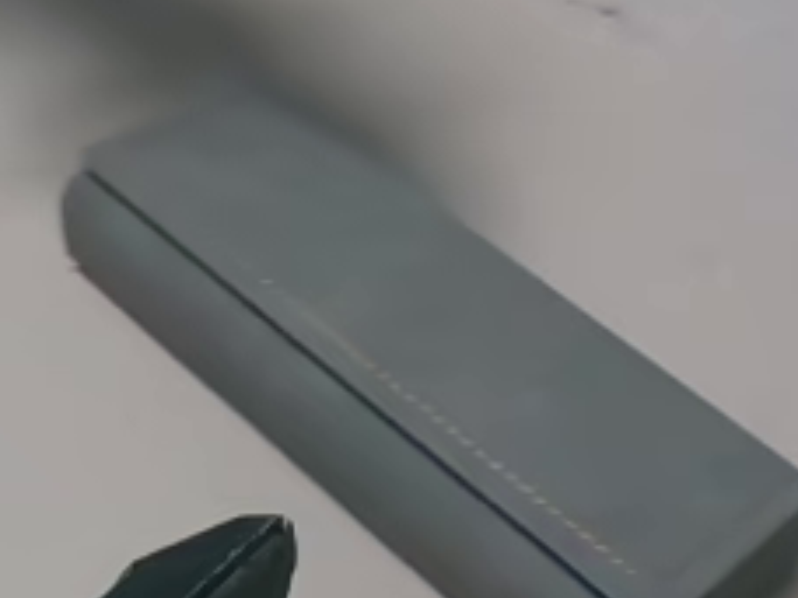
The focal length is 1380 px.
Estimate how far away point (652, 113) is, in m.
0.354
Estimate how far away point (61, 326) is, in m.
0.270
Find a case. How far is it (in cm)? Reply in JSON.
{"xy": [449, 403], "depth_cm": 23.9}
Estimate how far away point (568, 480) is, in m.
0.231
